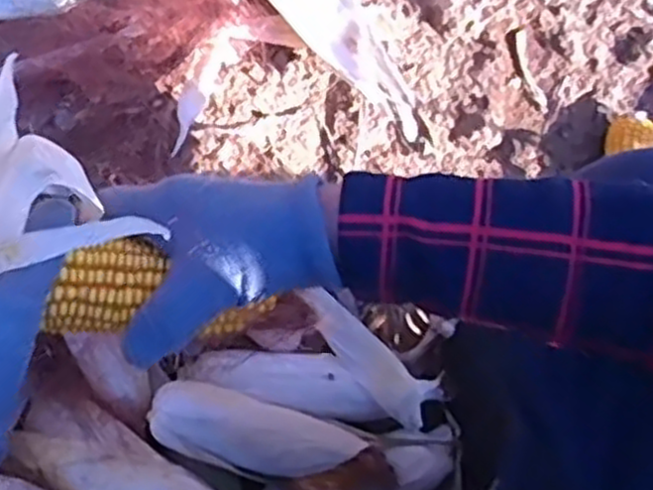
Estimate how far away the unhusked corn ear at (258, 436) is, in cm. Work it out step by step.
Opposite edges: (154, 392), (359, 454)
Physical span: about 17.6 cm
Apparent span = sqrt((359 - 154)^2 + (454 - 392)^2) = 214 px
Focal length: about 760 px
Distance from the camera = focal length * physical span / apparent span = 760 * 17.6 / 214 = 62.5 cm
